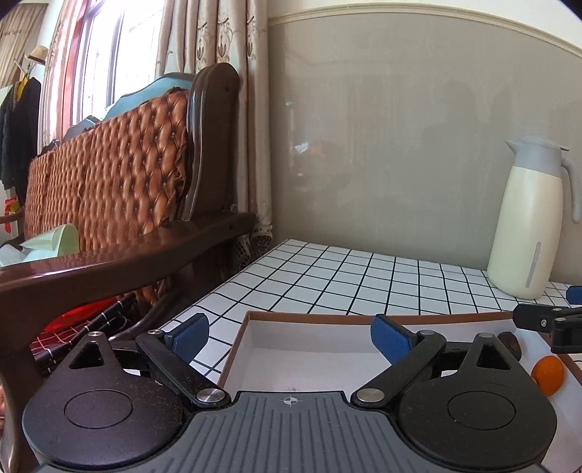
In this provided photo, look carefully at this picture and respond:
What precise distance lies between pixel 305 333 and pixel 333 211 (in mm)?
384

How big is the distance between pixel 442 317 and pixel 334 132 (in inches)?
17.30

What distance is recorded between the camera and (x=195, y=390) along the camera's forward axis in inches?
2.43

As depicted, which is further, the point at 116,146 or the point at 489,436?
the point at 116,146

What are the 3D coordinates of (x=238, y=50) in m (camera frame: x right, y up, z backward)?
(-0.120, 0.462, -0.491)

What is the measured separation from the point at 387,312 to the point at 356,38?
551mm

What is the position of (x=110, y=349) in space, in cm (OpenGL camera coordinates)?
(-6.1, -3.3, -7.3)

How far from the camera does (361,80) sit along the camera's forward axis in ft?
1.557

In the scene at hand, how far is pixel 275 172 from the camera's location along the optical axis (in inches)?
24.40

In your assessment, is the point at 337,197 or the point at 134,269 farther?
the point at 337,197

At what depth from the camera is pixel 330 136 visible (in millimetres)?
543

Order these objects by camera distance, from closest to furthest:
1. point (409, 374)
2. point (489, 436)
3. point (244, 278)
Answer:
point (489, 436)
point (409, 374)
point (244, 278)

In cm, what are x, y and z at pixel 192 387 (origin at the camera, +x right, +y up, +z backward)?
(-2.6, -3.6, -6.3)

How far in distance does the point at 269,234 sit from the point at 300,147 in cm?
21.5

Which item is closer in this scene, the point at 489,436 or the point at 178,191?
the point at 489,436

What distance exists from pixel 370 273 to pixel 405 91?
0.375m

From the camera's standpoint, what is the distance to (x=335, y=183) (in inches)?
22.53

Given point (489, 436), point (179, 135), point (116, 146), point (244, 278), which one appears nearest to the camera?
point (489, 436)

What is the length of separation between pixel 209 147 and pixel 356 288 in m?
0.378

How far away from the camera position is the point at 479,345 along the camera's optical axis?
0.246 ft

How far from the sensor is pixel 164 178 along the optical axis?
48.4cm

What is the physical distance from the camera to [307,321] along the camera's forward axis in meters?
0.254

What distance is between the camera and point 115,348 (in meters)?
0.079
